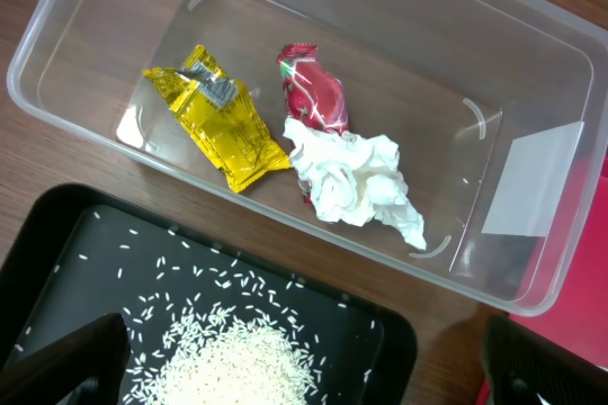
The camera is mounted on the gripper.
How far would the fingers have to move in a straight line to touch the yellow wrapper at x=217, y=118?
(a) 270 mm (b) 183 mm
b
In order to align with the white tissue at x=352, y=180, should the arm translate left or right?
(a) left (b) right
b
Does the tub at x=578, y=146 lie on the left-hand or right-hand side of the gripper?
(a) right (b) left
a
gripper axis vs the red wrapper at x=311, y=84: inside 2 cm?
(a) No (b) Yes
a
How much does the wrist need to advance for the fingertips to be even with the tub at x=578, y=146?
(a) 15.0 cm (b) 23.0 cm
a
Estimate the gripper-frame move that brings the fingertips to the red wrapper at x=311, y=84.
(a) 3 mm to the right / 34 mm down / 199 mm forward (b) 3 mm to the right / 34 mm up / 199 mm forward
b
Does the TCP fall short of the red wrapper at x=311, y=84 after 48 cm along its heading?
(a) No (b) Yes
a
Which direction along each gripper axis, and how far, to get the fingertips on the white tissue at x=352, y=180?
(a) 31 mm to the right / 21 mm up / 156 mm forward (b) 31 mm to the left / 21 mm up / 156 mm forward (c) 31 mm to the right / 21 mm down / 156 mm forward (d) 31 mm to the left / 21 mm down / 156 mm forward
c
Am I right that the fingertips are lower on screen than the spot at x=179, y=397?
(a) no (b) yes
a
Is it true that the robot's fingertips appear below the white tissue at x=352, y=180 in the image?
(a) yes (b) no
a
